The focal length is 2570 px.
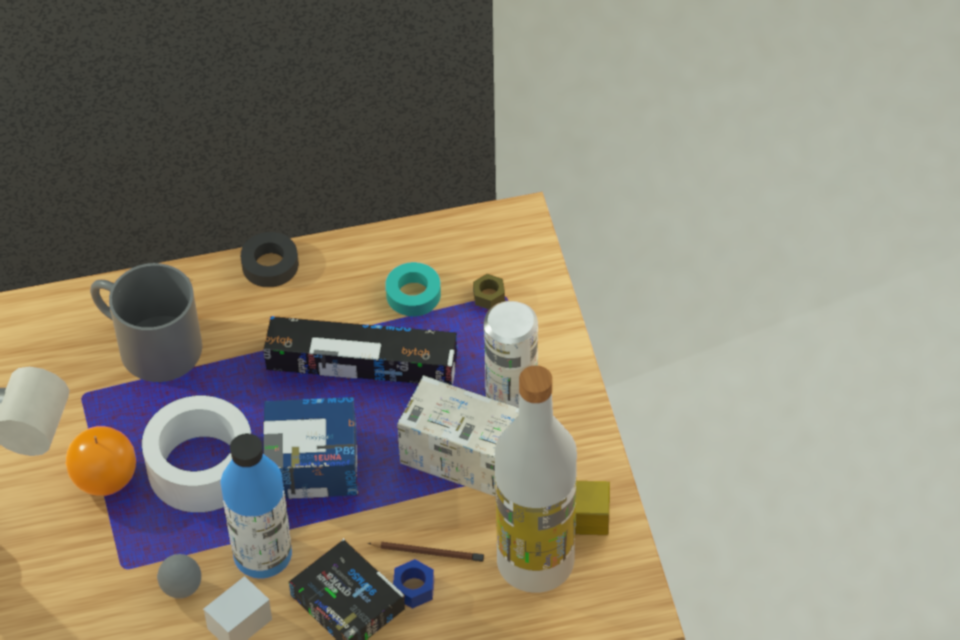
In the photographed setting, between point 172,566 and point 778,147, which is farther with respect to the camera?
point 778,147

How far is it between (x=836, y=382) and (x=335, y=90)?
101.6 centimetres

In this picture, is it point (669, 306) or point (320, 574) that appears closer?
point (320, 574)

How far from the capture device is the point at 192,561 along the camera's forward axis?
2.49 m

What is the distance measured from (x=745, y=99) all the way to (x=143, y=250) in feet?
3.99

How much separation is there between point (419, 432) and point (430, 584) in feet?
0.50

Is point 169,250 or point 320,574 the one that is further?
point 169,250

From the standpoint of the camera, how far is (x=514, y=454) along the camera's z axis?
2346 millimetres

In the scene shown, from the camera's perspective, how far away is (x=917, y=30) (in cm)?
411.0

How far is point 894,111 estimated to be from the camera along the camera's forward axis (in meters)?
4.01

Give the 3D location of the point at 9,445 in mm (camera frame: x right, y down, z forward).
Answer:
(-420, 112, 2296)

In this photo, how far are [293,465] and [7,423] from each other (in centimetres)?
35.4

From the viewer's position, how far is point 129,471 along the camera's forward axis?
100.48 inches

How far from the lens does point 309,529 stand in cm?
255.1

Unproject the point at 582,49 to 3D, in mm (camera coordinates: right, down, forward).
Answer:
(163, -431, 4097)

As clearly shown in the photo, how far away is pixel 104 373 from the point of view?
2.67 metres

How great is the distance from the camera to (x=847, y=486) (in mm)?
3585

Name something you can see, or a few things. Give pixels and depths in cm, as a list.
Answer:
- nut [415, 572]: 250.5 cm
